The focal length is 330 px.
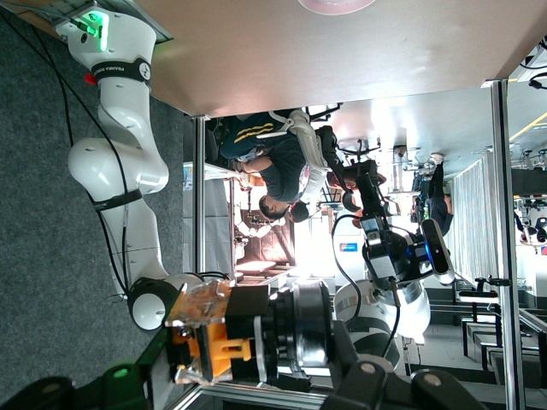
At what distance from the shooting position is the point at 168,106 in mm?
1390

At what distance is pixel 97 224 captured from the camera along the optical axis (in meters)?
1.00

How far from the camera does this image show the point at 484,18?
805 mm

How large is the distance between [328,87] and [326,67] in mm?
161

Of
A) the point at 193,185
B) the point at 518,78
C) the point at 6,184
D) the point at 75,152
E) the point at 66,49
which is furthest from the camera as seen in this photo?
the point at 193,185

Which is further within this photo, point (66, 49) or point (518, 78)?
point (518, 78)

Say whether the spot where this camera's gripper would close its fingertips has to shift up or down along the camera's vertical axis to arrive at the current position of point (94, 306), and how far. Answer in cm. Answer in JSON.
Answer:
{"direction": "down", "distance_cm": 23.0}

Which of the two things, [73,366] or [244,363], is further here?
[73,366]

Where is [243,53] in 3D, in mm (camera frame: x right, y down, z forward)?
(-94, -439, 933)

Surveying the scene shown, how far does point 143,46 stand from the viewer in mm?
761

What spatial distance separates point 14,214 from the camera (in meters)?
0.77

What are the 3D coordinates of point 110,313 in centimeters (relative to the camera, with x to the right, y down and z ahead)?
(-52.5, 33.1, 104.1)

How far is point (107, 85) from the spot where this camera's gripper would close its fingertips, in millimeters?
749

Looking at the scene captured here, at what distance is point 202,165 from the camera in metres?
1.49

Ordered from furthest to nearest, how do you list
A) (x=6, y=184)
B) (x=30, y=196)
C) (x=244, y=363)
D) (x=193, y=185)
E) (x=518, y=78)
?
1. (x=193, y=185)
2. (x=518, y=78)
3. (x=30, y=196)
4. (x=6, y=184)
5. (x=244, y=363)

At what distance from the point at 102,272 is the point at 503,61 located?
1.41 meters

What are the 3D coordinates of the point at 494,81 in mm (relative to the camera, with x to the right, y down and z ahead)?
(775, -452, 1166)

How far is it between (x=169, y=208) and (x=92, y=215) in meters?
0.43

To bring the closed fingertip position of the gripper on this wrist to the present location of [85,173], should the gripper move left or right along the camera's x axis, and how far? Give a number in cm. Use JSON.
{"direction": "left", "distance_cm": 34.9}

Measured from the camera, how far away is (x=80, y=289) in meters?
0.94

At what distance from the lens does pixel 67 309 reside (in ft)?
2.94

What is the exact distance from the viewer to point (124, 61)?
73.0cm

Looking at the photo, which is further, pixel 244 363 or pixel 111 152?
pixel 111 152

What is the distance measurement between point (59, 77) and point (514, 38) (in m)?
1.23

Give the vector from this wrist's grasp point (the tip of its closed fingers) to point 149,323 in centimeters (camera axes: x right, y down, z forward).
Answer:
(-21.3, 14.0, 41.7)

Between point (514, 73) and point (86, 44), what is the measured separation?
1.30m

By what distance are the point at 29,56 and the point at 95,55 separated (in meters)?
0.22
